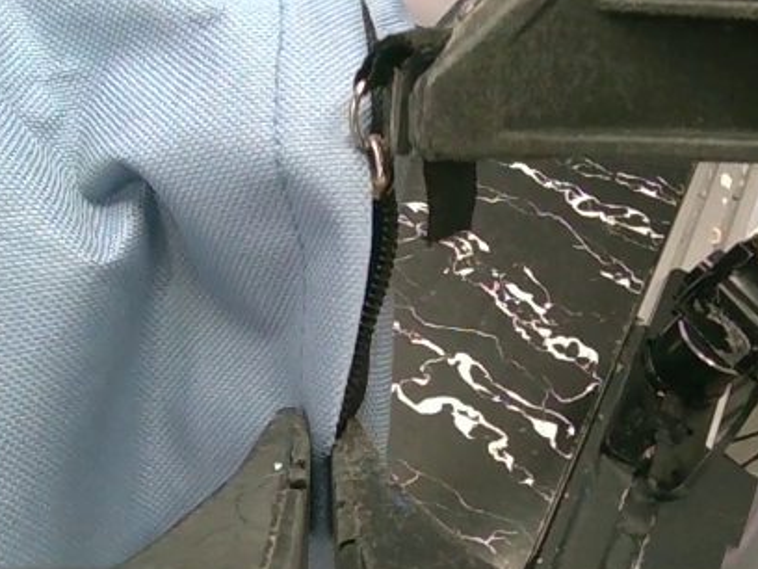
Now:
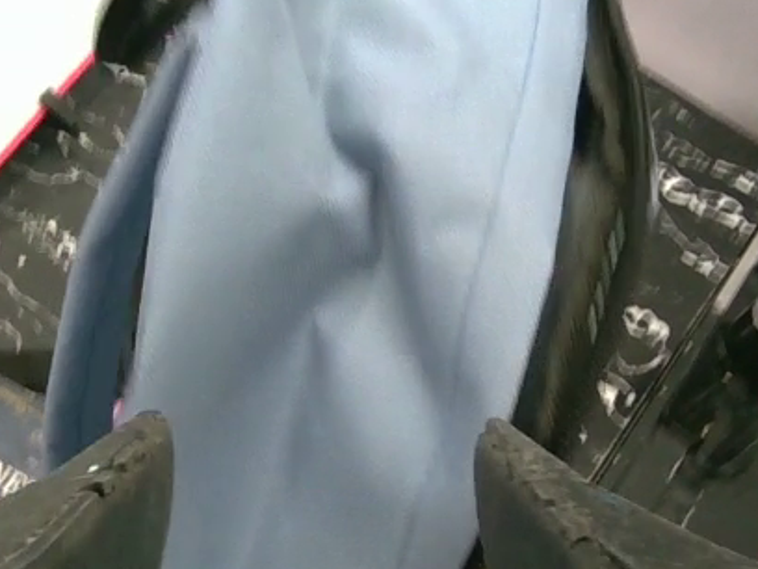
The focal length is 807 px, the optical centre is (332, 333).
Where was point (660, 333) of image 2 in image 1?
[589, 360]
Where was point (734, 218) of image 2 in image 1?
[642, 231]
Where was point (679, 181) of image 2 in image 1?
[584, 199]
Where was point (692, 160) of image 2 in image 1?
[594, 177]
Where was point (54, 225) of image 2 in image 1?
out of view
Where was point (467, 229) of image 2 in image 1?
moved
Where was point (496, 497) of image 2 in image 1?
on the gripper
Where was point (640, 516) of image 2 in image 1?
on the gripper
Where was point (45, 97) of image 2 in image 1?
out of view
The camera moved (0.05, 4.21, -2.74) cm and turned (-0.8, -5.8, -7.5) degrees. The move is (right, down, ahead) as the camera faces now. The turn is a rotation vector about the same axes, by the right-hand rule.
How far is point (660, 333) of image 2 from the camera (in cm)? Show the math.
In image 1: (589, 360)
Lens distortion: small
Without the rotation = (589, 360) rotated by (0.8, 5.8, 7.5) degrees = (677, 390)
Parallax in y = 390 - 333 = 57 px
Pixels from centre = 390 - 333 = 57 px
Depth = (focal length * move down - pixels from centre * move ahead) / parallax = (807 * 4.21 - 57 * (-2.74)) / 57 = (3397.47 - (-156.18)) / 57 = 3553.65 / 57 = 62.3 cm
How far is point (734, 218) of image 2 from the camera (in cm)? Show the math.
In image 1: (642, 231)
Lens distortion: small
Without the rotation = (642, 231) rotated by (0.8, 5.8, 7.5) degrees = (752, 263)
Parallax in y = 263 - 218 = 45 px
Pixels from centre = 263 - 333 = -70 px
Depth = (focal length * move down - pixels from centre * move ahead) / parallax = (807 * 4.21 - (-70) * (-2.74)) / 45 = (3397.47 - 191.8) / 45 = 3205.67 / 45 = 71.2 cm
